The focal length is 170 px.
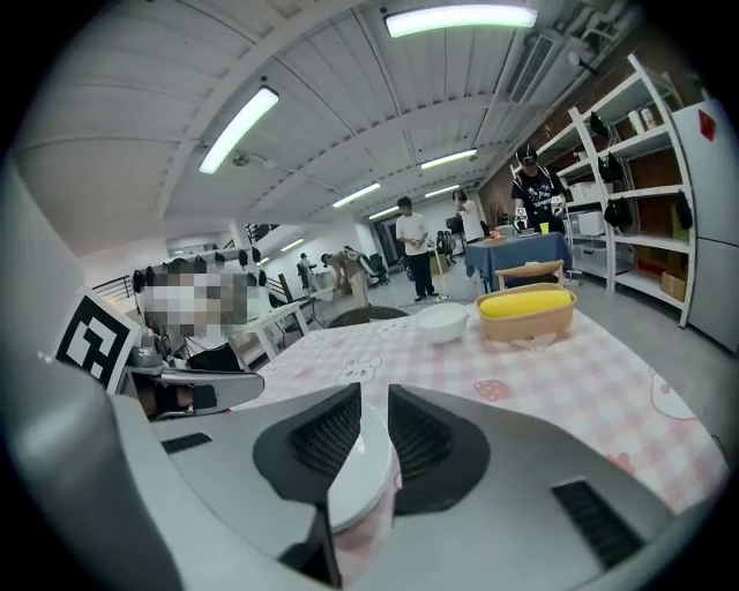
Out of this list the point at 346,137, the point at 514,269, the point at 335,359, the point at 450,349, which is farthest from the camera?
the point at 346,137

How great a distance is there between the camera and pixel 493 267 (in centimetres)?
107.9

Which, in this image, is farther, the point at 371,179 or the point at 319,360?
the point at 371,179

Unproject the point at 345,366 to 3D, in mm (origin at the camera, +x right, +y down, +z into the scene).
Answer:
(-54, 137, 333)

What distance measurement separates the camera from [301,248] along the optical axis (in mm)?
5654

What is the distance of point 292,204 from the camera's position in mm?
3950

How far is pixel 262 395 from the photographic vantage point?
0.977ft

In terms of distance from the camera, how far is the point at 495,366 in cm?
20.3

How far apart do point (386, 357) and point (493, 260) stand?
46.34 inches

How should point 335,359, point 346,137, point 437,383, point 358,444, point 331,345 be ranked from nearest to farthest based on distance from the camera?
point 358,444, point 437,383, point 335,359, point 331,345, point 346,137

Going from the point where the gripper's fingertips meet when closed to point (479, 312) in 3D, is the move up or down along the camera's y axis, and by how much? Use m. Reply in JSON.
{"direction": "up", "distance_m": 0.028}

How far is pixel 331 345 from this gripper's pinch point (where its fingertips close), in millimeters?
365

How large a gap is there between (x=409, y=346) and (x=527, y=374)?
0.677 feet

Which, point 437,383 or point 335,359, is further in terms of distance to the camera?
point 335,359

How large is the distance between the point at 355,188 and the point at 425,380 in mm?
5302

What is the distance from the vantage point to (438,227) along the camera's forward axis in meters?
5.91

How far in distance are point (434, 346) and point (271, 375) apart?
14.88 inches

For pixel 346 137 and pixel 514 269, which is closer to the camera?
pixel 514 269

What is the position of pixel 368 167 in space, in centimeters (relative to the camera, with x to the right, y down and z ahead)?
(-9.6, -302.1, 349.4)

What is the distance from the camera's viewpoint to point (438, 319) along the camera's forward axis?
13.11 inches

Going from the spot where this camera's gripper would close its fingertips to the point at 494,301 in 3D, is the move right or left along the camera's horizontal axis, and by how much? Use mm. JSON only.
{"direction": "right", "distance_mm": 231}

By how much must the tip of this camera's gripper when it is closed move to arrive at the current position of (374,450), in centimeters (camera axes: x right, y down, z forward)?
(0.9, 10.4, 3.9)

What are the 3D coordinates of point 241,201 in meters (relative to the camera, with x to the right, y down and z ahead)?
(-2.717, -2.008, 2.840)

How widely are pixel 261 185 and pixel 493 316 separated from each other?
400.4 centimetres

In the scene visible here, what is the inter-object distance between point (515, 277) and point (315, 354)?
1.06 m

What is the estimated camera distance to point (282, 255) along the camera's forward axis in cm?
568.4

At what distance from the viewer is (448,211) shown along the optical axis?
5.75m
